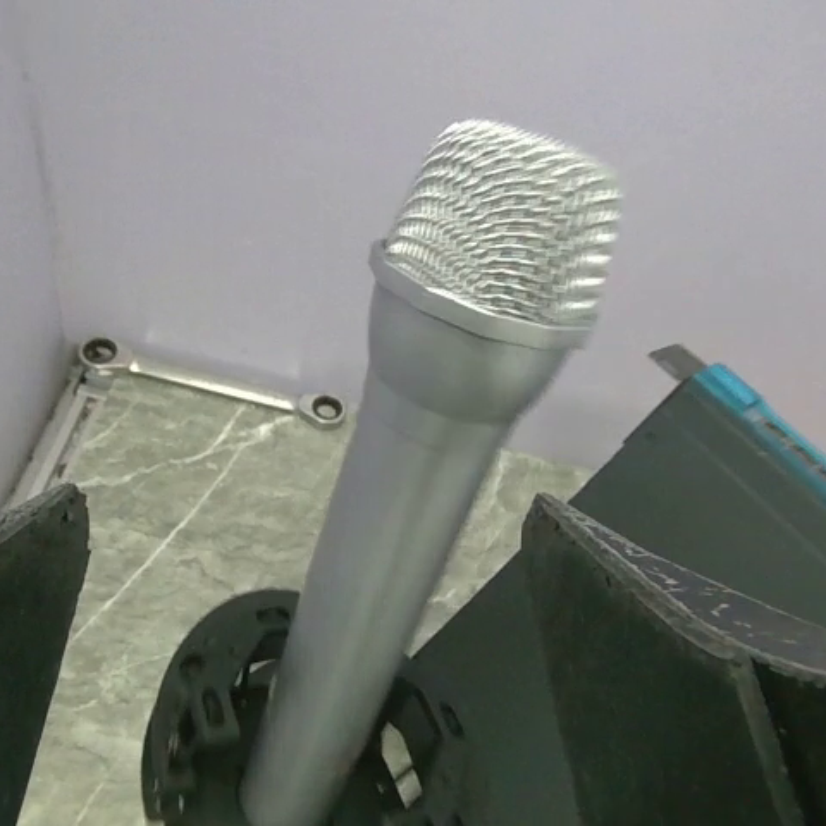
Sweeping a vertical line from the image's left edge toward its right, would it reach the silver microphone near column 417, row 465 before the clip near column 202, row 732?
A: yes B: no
B

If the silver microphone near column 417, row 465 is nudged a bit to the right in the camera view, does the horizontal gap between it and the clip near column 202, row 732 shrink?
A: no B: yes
A

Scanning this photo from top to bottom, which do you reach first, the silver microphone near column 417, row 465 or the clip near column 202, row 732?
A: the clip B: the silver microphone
B

